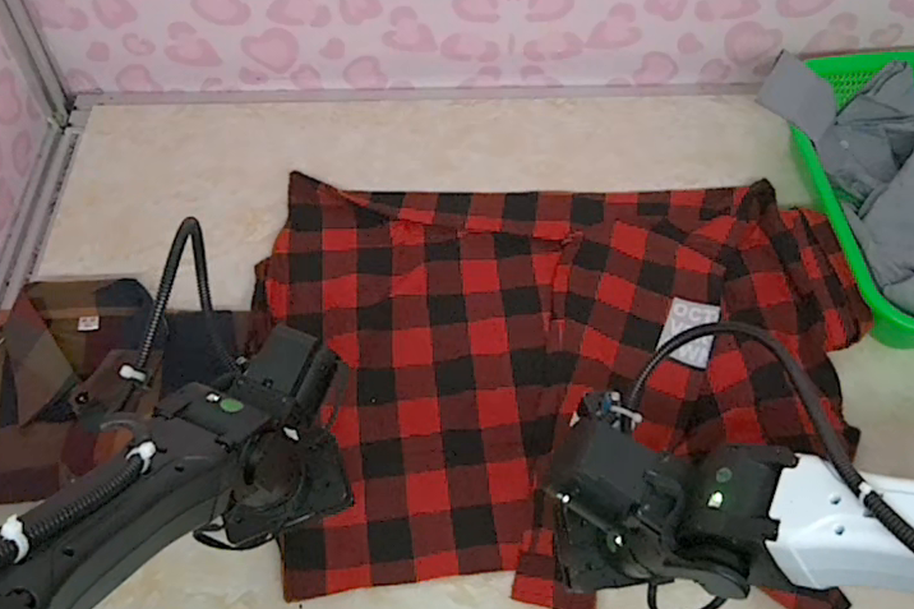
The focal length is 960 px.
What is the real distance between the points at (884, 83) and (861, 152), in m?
0.089
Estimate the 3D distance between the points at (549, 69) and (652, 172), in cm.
20.1
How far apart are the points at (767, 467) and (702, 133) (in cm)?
65.8
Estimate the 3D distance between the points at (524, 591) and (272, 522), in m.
0.243
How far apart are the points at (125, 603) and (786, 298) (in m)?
0.713
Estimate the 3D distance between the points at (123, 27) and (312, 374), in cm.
64.3
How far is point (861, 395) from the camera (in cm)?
95.5
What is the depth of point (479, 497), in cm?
89.5
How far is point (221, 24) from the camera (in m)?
1.180
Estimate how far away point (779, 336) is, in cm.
98.3
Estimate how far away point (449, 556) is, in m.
0.858
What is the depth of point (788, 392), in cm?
94.5
